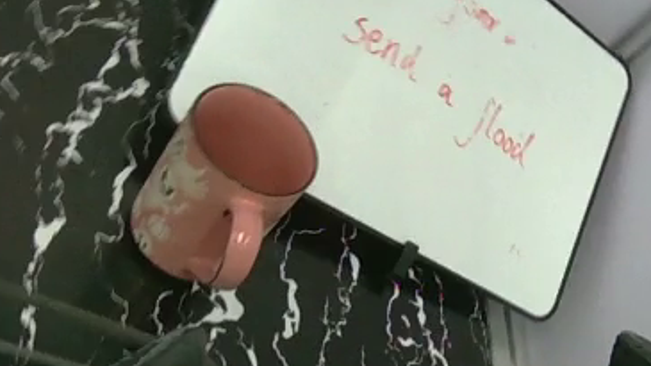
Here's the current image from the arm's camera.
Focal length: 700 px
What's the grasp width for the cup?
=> The cup: about 81 mm.
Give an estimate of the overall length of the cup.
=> close to 135 mm
